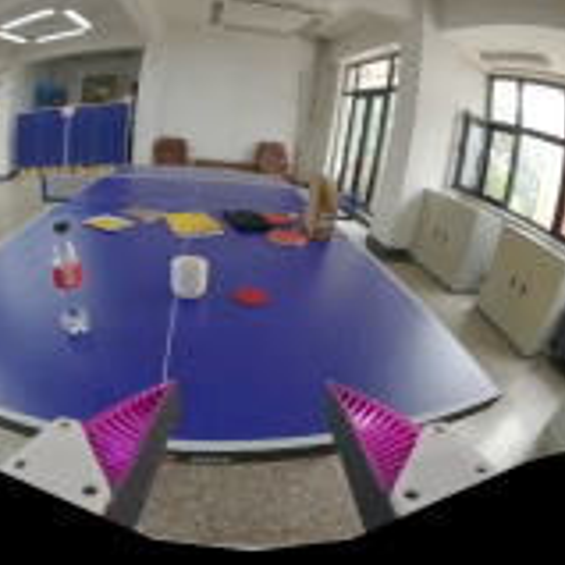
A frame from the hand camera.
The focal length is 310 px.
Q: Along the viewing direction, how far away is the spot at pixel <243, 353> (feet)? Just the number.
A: 2.0
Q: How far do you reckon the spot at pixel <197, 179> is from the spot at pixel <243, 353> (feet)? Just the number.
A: 6.5
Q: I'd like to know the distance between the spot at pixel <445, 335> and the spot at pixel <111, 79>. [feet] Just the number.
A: 31.8
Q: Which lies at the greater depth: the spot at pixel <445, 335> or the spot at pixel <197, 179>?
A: spot at pixel <197, 179>
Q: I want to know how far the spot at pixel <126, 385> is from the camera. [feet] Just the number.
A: 1.6
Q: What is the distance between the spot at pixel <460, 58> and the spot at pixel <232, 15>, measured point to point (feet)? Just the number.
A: 14.0
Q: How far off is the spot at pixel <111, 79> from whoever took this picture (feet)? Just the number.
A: 21.1
